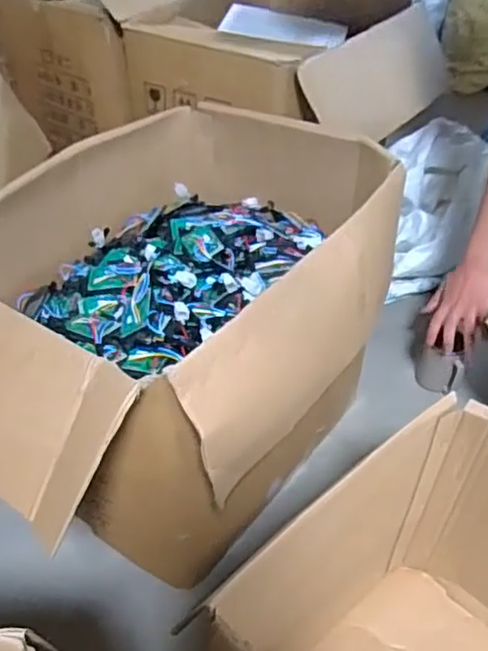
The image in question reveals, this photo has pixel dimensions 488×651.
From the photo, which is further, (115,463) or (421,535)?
(421,535)

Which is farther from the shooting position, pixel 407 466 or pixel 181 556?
pixel 181 556

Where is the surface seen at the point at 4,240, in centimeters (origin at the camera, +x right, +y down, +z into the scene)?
(-35.9, -12.0, 94.2)

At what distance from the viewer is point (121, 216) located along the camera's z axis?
113.9 cm

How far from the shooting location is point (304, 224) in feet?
3.70

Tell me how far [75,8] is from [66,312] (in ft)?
2.93

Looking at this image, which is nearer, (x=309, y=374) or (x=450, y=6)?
(x=309, y=374)

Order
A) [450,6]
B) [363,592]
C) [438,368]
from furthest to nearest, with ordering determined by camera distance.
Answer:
1. [450,6]
2. [438,368]
3. [363,592]

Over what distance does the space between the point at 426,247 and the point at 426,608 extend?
2.803 feet

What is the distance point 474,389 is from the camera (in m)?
1.22

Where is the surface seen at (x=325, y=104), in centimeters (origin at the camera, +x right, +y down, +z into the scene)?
(15.7, -41.3, 128.5)

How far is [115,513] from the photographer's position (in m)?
0.85

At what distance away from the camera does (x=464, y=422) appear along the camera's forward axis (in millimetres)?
758

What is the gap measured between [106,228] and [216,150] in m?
0.26

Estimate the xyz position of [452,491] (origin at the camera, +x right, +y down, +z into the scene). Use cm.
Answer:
(29.5, 23.7, 83.6)

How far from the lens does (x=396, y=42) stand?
1424mm

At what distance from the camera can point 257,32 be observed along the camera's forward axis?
1.60m

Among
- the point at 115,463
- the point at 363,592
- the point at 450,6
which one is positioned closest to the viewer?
the point at 115,463

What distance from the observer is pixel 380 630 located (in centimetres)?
88.0

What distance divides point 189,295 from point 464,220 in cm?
84.9

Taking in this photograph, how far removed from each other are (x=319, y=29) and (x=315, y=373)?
3.483 feet

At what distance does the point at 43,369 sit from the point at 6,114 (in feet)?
3.14

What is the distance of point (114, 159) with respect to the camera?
1.09m
